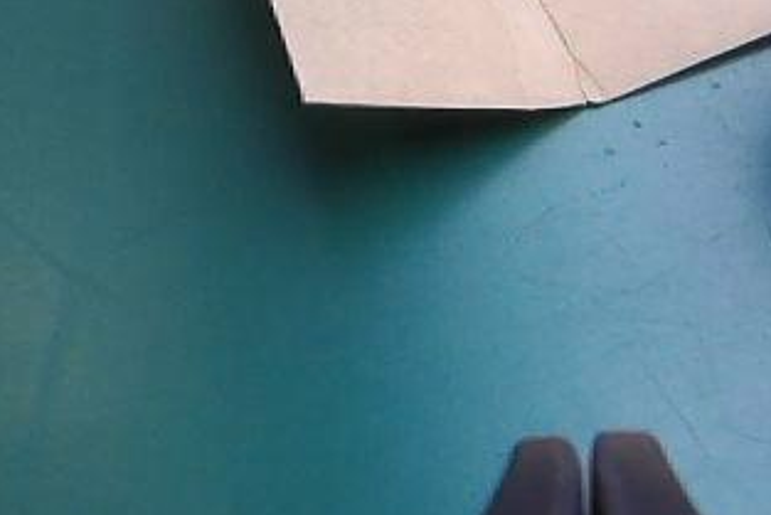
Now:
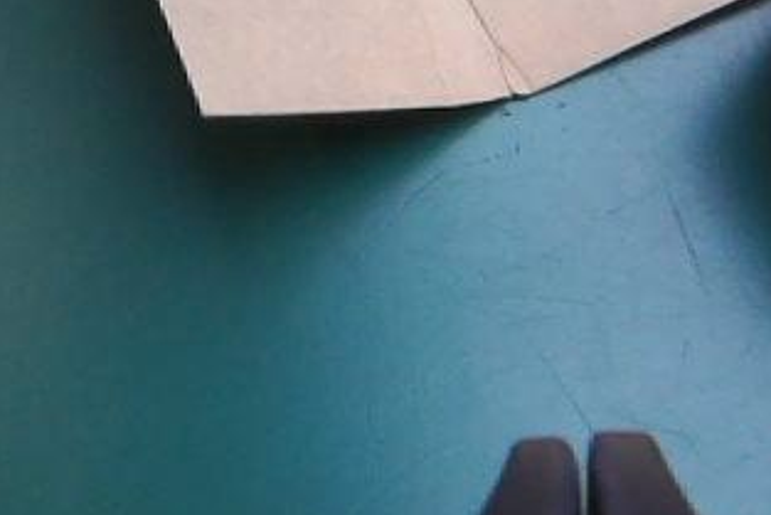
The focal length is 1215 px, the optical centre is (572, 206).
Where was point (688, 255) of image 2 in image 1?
[753, 252]
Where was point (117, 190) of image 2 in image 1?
[237, 191]
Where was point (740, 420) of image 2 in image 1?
out of view
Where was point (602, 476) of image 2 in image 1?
on the gripper
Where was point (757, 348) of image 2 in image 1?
out of view
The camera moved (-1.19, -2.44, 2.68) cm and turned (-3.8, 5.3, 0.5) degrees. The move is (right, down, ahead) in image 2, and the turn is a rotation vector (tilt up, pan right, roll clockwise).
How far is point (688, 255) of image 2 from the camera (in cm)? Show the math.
Same point in image 1: (753, 252)
Lens distortion: small
With the camera's turn undone = (753, 252) rotated by (3.8, -5.3, -0.5) degrees = (639, 170)
Disparity in y = 170 - 255 = -85 px
Pixels from centre = 170 - 206 = -36 px
Depth = (focal length × move down - pixels from centre × move ahead) / disparity = (1215 × (-2.44) - (-36) × 2.68) / (-85) = (-2964.6 - (-96.48)) / (-85) = -2868.12 / (-85) = 33.7 cm
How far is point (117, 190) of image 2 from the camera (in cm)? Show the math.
Same point in image 1: (237, 191)
Lens distortion: small
With the camera's turn undone = (237, 191) rotated by (3.8, -5.3, -0.5) degrees = (111, 112)
Disparity in y = 112 - 190 = -78 px
Pixels from centre = 112 - 206 = -94 px
Depth = (focal length × move down - pixels from centre × move ahead) / disparity = (1215 × (-2.44) - (-94) × 2.68) / (-78) = (-2964.6 - (-251.92)) / (-78) = -2712.68 / (-78) = 34.8 cm
